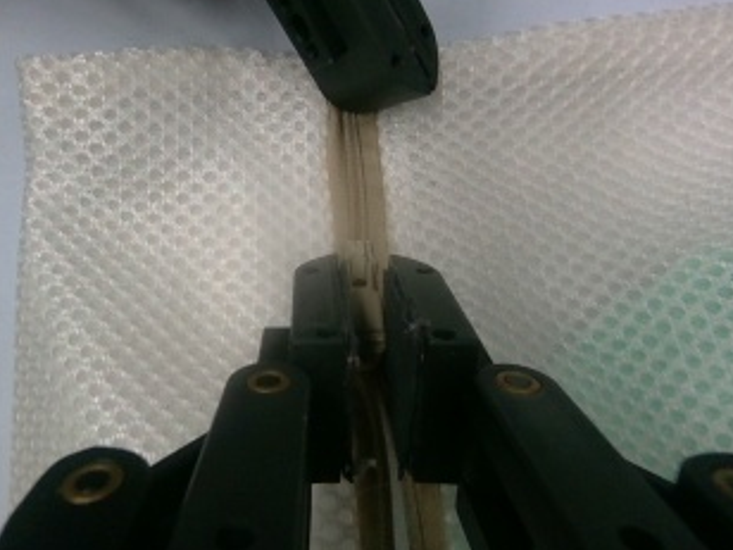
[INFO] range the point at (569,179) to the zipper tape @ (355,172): 51 mm
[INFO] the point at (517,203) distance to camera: 126 mm
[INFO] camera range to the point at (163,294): 113 mm
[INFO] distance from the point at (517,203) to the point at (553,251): 14 mm
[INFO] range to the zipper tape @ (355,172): 119 mm
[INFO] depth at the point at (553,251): 124 mm
